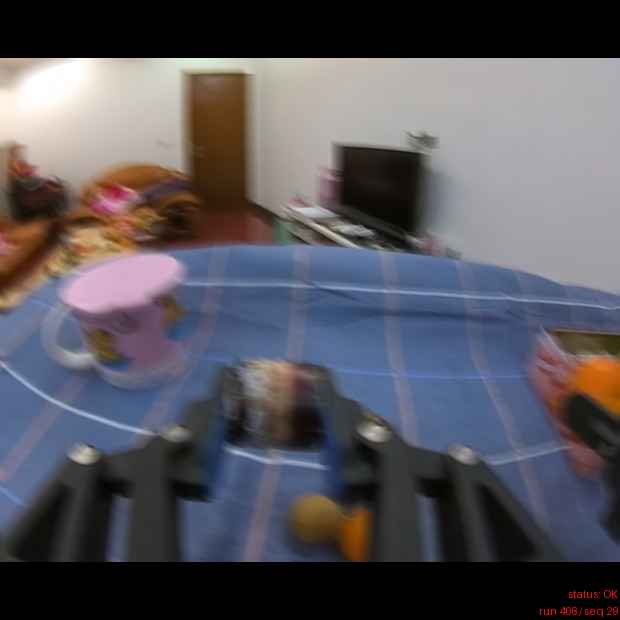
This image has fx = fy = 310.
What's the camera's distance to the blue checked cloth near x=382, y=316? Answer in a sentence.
Along the camera's viewing axis, the blue checked cloth near x=382, y=316 is 286 millimetres out.
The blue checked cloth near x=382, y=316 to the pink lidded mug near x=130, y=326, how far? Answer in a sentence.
In the real scene, the blue checked cloth near x=382, y=316 and the pink lidded mug near x=130, y=326 are separated by 217 millimetres, point to point.
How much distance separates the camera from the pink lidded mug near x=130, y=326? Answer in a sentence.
The pink lidded mug near x=130, y=326 sits 181 millimetres from the camera.
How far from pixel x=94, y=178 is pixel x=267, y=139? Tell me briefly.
The distance from pixel x=267, y=139 to pixel x=94, y=178 is 2331 millimetres.
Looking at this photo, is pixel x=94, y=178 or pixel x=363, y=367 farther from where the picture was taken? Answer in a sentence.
In this photo, of pixel x=94, y=178 and pixel x=363, y=367, the more distant one is pixel x=94, y=178.
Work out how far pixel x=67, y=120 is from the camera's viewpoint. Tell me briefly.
The camera sees pixel x=67, y=120 at a depth of 2374 millimetres.
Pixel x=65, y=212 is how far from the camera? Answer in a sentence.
From the viewpoint of this photo, pixel x=65, y=212 is 2756 millimetres away.
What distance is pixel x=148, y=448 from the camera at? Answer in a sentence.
From the viewpoint of this photo, pixel x=148, y=448 is 65 millimetres away.
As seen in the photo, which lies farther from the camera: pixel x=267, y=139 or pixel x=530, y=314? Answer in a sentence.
Checking pixel x=267, y=139 against pixel x=530, y=314, the farther from the camera turns out to be pixel x=267, y=139.
